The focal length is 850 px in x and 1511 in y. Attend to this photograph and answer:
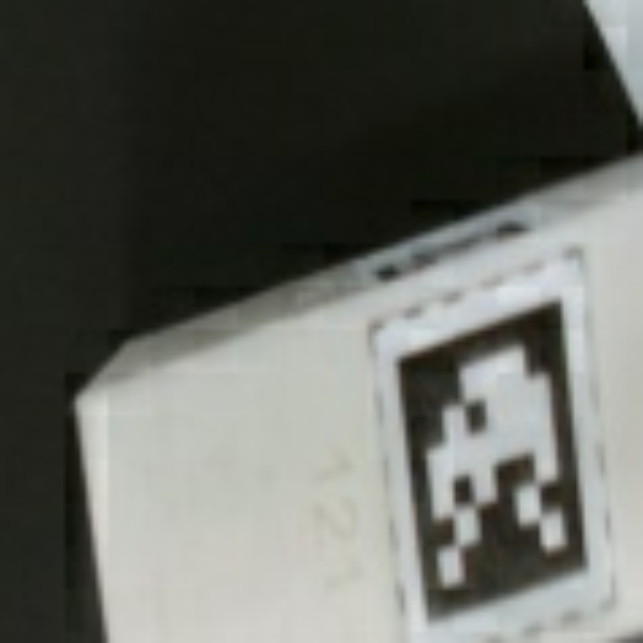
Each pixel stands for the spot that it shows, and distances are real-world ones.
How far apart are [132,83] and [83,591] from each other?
0.047 m

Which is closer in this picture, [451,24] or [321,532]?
[321,532]

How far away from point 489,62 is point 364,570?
5.1 cm

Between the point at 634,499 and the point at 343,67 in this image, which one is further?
the point at 343,67

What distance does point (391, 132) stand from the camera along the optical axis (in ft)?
0.440

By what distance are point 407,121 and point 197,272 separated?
0.035m

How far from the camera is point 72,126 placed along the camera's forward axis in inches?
5.22

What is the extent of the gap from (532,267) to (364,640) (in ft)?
0.108

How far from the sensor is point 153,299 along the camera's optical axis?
135 mm

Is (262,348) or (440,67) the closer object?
(262,348)

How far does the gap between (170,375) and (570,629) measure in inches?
2.09

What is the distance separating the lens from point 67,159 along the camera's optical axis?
5.23 inches

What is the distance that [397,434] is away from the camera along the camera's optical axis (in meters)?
0.107

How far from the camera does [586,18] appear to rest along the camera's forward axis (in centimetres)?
13.4

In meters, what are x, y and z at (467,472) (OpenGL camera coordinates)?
(0.018, -0.011, -0.108)

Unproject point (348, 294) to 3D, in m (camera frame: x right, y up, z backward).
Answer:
(0.003, 0.002, -0.106)

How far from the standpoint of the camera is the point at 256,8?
0.132 meters

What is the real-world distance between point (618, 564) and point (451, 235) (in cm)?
3.4

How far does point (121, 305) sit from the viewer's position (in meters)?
0.134

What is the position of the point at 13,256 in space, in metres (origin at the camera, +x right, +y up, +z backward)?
(-0.049, 0.006, -0.134)

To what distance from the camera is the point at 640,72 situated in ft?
0.441
